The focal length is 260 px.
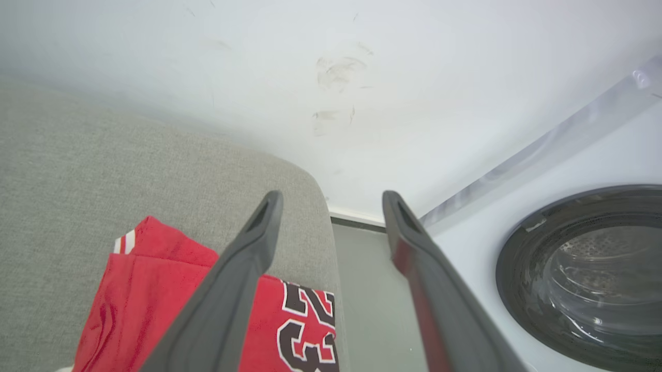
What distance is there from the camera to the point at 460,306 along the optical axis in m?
0.062

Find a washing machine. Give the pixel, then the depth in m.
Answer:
[579, 274], 0.677 m

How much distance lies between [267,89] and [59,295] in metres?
0.383

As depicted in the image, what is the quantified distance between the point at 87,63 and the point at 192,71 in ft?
0.514

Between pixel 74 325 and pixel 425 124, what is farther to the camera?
pixel 425 124

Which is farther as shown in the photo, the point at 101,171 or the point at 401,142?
the point at 401,142

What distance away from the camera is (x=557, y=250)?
687 mm

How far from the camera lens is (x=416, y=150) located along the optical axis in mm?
612

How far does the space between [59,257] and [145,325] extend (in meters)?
0.099

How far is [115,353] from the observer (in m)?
0.143

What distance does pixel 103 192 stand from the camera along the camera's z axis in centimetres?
23.3

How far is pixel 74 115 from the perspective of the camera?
27.0 centimetres

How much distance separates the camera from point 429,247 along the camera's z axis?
0.252 ft

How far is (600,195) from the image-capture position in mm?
573

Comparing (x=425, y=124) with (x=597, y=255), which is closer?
(x=425, y=124)

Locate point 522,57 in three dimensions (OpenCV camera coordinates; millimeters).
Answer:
(359, -232, 458)

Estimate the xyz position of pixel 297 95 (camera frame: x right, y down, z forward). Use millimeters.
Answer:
(-59, -160, 466)

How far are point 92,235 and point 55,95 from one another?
195 mm
